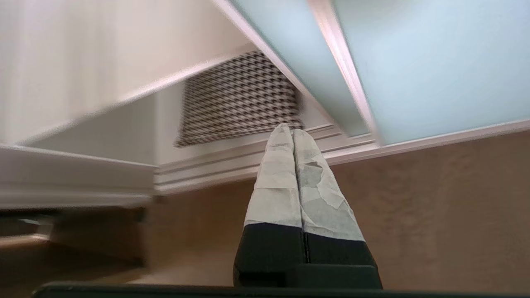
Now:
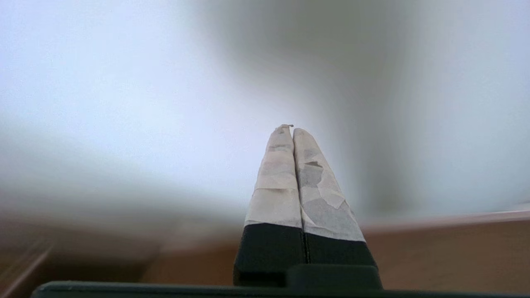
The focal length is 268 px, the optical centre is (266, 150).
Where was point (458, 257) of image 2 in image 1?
[423, 171]
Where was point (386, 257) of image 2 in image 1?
[355, 178]
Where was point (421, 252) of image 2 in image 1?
[388, 170]
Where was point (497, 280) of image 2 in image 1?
[456, 188]
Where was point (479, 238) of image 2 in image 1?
[443, 150]
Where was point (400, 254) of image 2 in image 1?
[368, 174]
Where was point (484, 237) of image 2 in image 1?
[448, 149]
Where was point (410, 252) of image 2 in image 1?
[378, 171]
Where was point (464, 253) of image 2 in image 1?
[428, 166]
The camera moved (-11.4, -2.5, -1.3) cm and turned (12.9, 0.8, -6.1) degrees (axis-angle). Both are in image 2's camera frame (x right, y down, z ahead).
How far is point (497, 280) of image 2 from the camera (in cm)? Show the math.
In image 1: (456, 188)
Lens distortion: small
Corrected for the turn = (456, 188) rotated by (-12.9, -0.8, 6.1) degrees = (455, 274)
Disparity in x = 455 − 497 = -42 px
Pixels from centre = 455 − 266 = 189 px
Depth = (focal length × move right − pixels from centre × move ahead) ÷ disparity = (268 × (-11.4) − 189 × (-1.3)) ÷ (-42) = (-3055.2 − (-245.7)) ÷ (-42) = -2809.5 ÷ (-42) = 66.9 cm
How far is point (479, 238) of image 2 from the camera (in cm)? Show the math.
In image 1: (443, 150)
Lens distortion: small
Corrected for the turn = (443, 150) rotated by (-12.9, -0.8, 6.1) degrees = (439, 230)
Disparity in x = 439 − 479 = -40 px
Pixels from centre = 439 − 266 = 173 px
Depth = (focal length × move right − pixels from centre × move ahead) ÷ disparity = (268 × (-11.4) − 173 × (-1.3)) ÷ (-40) = (-3055.2 − (-224.9)) ÷ (-40) = -2830.3 ÷ (-40) = 70.8 cm
